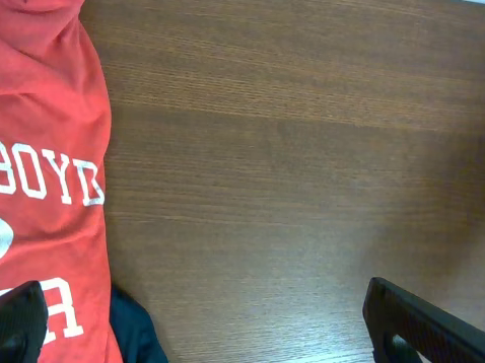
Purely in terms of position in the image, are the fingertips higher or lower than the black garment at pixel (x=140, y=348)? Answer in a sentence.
In the image, the fingertips appear higher than the black garment at pixel (x=140, y=348).

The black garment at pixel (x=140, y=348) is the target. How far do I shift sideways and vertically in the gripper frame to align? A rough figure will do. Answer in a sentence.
You'd move 6cm to the left and 19cm down.

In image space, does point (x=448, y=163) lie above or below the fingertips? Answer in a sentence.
In the picture, point (x=448, y=163) is above the fingertips.

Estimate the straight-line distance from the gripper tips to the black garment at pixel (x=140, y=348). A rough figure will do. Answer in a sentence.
The gap is 23cm.

